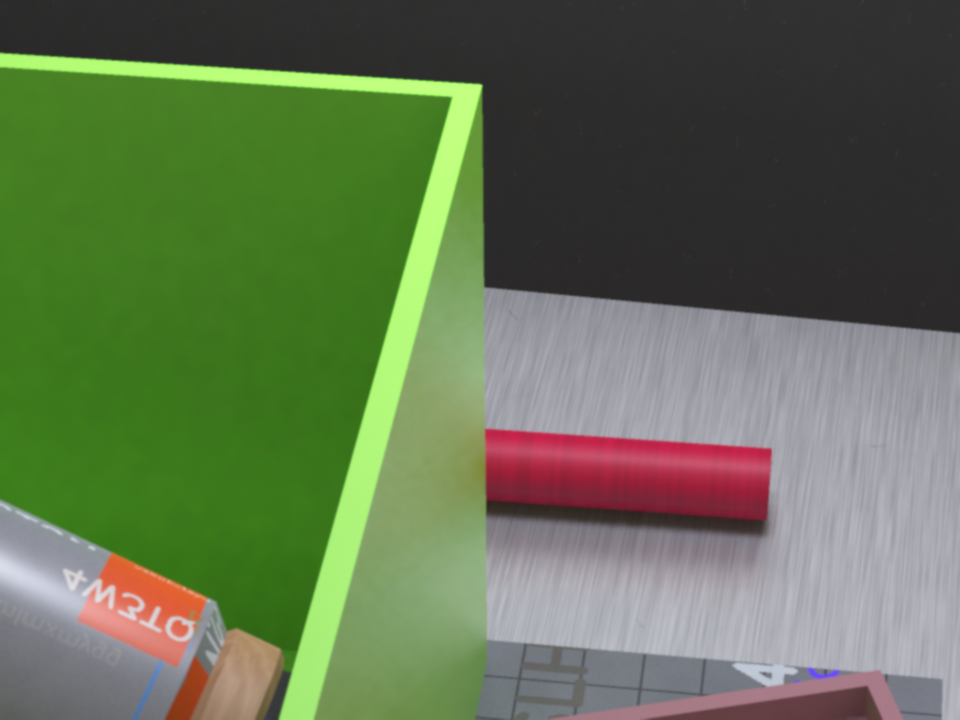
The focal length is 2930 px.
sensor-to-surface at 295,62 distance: 125.5 centimeters
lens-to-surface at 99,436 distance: 91.9 centimeters
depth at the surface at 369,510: 68.0 centimeters
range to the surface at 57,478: 93.2 centimeters
